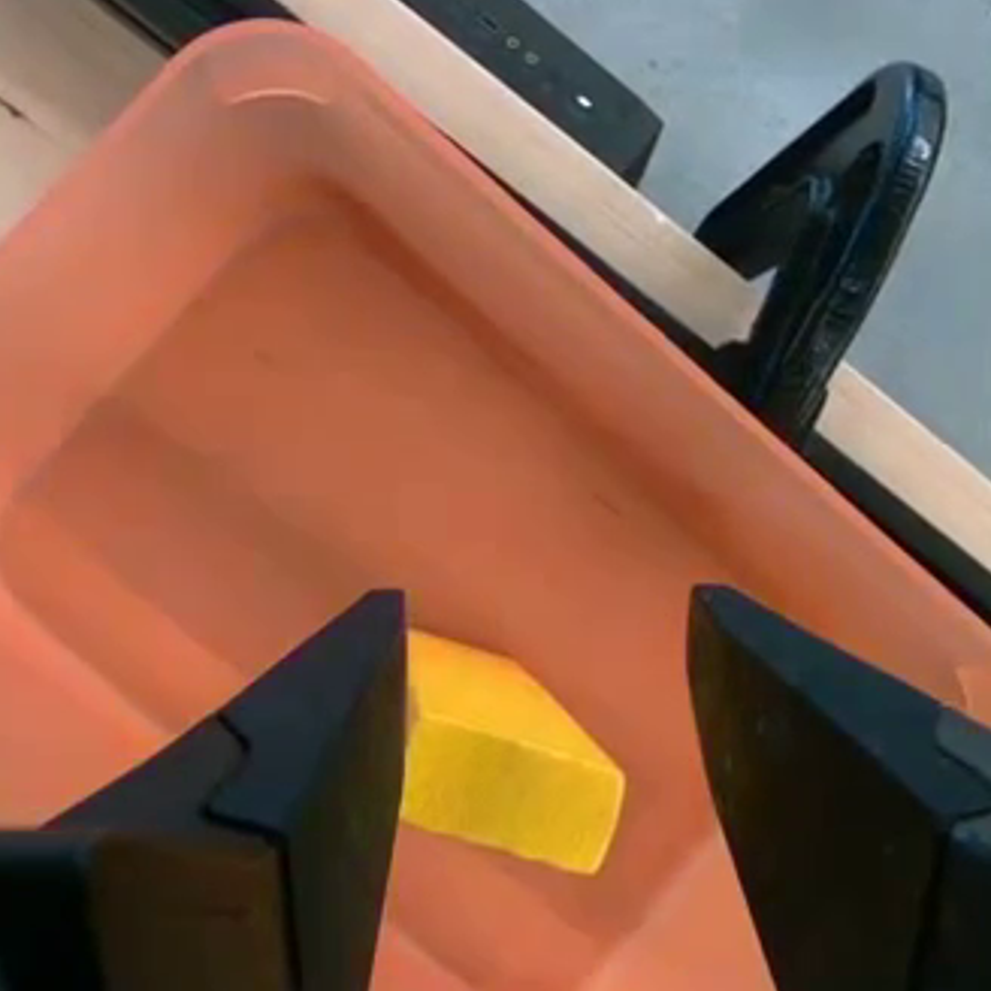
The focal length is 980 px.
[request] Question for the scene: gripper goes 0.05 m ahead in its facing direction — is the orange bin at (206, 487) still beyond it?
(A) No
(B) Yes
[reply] (B) Yes
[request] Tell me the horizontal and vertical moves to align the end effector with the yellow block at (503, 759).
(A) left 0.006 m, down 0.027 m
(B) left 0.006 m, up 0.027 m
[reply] (A) left 0.006 m, down 0.027 m
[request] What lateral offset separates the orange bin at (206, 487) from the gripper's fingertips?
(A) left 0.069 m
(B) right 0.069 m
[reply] (A) left 0.069 m
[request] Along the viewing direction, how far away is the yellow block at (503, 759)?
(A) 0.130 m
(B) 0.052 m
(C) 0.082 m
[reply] (A) 0.130 m
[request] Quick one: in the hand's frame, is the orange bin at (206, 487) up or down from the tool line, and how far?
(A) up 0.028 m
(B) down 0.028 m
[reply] (B) down 0.028 m
